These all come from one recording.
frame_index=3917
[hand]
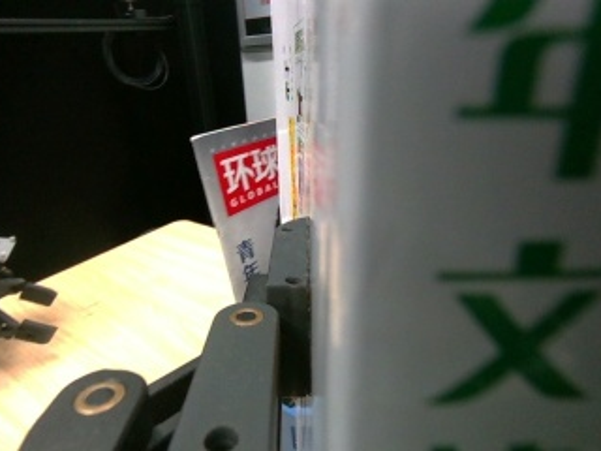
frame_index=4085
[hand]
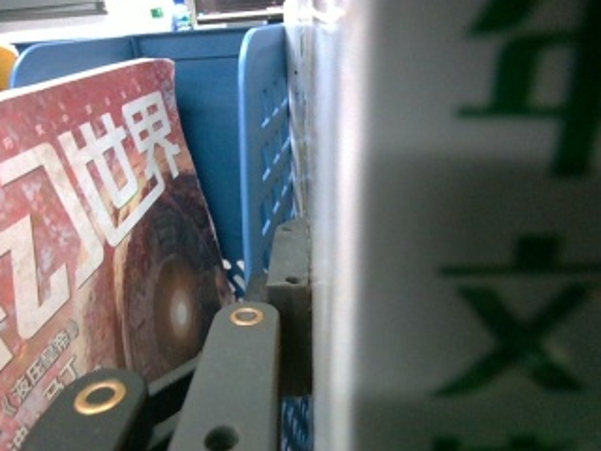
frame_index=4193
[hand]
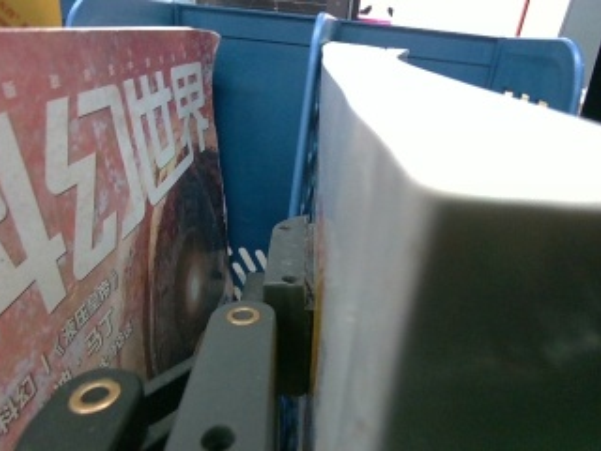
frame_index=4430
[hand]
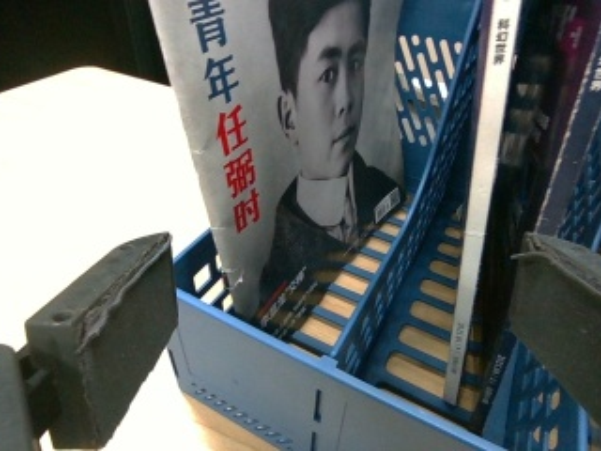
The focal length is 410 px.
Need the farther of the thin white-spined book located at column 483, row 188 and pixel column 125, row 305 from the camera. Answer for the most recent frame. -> Comparing how far the thin white-spined book located at column 483, row 188 and pixel column 125, row 305 are from the camera, the farther is the thin white-spined book located at column 483, row 188.
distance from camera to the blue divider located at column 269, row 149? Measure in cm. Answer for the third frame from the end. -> The camera sees the blue divider located at column 269, row 149 at a depth of 16 centimeters.
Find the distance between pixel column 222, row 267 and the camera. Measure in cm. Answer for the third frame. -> Relative to the camera, pixel column 222, row 267 sits at a depth of 23 centimeters.
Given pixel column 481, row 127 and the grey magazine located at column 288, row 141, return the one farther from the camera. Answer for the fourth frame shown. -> Between pixel column 481, row 127 and the grey magazine located at column 288, row 141, the one lying at greater depth is the grey magazine located at column 288, row 141.
